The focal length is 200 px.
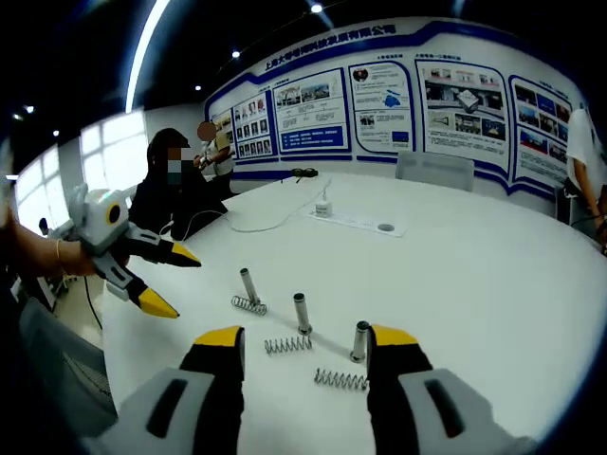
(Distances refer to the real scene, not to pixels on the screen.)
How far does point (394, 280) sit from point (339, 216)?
276mm

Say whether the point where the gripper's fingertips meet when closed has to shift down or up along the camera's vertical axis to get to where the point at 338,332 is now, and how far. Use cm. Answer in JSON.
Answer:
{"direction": "down", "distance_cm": 5.2}

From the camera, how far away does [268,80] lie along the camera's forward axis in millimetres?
2330

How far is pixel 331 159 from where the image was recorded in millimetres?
2402

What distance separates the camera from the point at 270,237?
1.488 feet

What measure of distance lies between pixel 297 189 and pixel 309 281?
2.006ft

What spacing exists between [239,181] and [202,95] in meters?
2.574

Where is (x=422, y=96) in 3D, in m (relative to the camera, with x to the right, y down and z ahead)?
(1.132, -1.358, 1.360)

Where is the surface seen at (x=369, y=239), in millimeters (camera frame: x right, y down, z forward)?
(129, 10, 399)

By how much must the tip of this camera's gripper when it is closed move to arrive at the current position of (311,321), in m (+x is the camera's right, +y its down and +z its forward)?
(0.001, 0.047, 0.105)

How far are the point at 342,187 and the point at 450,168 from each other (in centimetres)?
56.5

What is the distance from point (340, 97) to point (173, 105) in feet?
12.650

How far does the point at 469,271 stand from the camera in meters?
0.257

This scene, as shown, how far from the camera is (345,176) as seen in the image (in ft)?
3.349

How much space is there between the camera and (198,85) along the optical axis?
9.255ft

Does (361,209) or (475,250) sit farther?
(361,209)

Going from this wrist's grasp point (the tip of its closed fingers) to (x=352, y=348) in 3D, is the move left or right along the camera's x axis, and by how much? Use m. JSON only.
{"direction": "right", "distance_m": 0.045}

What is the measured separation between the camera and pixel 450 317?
0.634 feet

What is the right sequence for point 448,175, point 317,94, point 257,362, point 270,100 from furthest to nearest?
point 270,100 > point 317,94 > point 448,175 > point 257,362

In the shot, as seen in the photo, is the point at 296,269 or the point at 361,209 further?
the point at 361,209

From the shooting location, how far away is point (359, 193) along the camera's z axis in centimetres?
70.5

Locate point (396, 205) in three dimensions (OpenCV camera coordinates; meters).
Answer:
(0.279, -0.091, 0.573)

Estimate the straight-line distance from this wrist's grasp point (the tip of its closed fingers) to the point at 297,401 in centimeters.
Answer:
9.6

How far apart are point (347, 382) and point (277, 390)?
0.224ft

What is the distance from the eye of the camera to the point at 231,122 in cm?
323.0

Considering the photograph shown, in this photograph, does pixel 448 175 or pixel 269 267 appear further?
pixel 448 175

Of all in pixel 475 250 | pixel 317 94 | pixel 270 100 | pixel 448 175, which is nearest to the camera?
pixel 475 250
